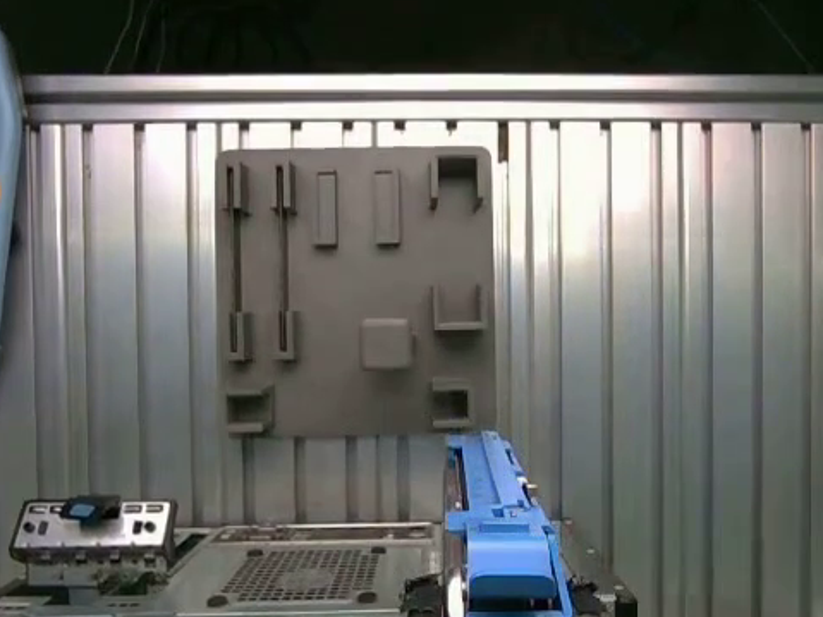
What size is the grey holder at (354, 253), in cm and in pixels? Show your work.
Actual size ≈ 21.5 cm
Edges: (354, 150), (357, 434)
Apparent size = √((357 − 354)² + (434 − 150)²) = 284 px
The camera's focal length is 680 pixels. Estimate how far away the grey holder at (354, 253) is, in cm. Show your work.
Depth = focal length × actual size / apparent size = 680 × 21.5 / 284 = 51.5 cm
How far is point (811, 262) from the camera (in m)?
0.532
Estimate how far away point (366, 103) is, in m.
0.521
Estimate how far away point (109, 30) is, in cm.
134.2
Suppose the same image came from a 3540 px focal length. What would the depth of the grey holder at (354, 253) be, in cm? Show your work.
Depth = focal length × actual size / apparent size = 3540 × 21.5 / 284 = 268.0 cm
